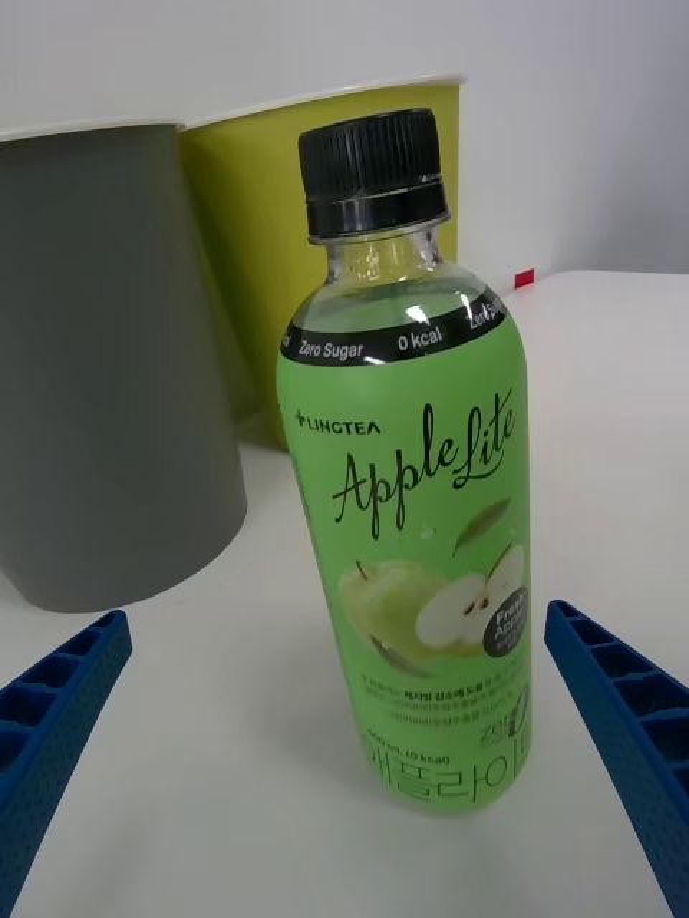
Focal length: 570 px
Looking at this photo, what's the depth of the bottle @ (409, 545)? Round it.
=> It's 14 centimetres away.
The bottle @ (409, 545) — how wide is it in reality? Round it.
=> I'd say 6 centimetres.
